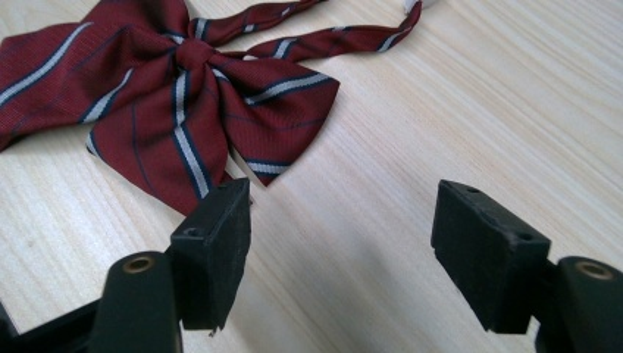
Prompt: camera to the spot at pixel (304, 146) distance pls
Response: 5.6in.

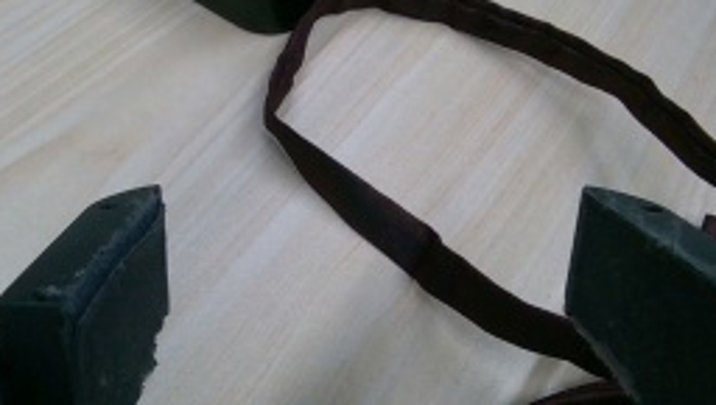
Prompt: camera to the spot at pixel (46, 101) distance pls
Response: 7.3in.

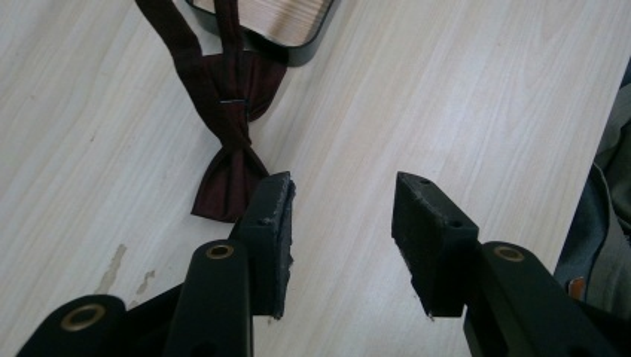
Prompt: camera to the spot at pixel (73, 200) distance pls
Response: 8.8in.

